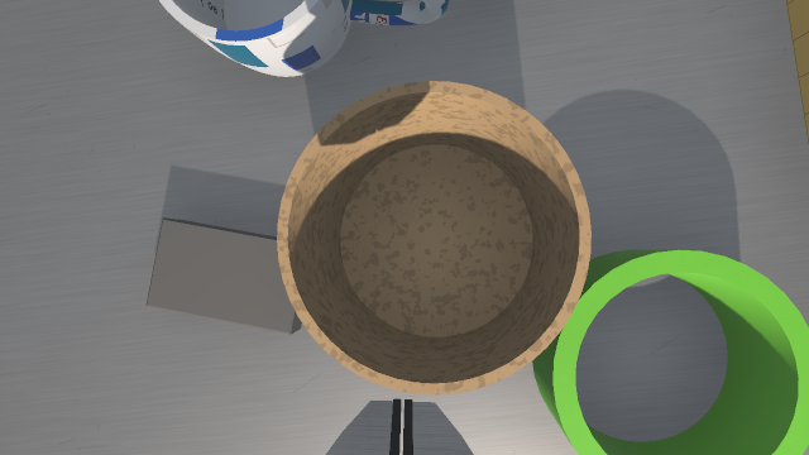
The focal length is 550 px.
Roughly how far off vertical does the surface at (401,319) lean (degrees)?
90°
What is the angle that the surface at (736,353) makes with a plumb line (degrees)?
0°
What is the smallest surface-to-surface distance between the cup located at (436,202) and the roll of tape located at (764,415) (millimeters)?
9mm
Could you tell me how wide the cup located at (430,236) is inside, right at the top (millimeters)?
88mm
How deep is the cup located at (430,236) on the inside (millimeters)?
81mm
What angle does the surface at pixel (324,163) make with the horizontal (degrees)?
90°
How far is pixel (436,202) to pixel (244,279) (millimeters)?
90mm
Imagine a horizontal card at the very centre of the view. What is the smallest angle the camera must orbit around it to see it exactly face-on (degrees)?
5°
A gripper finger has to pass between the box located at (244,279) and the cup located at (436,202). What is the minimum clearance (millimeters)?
8mm
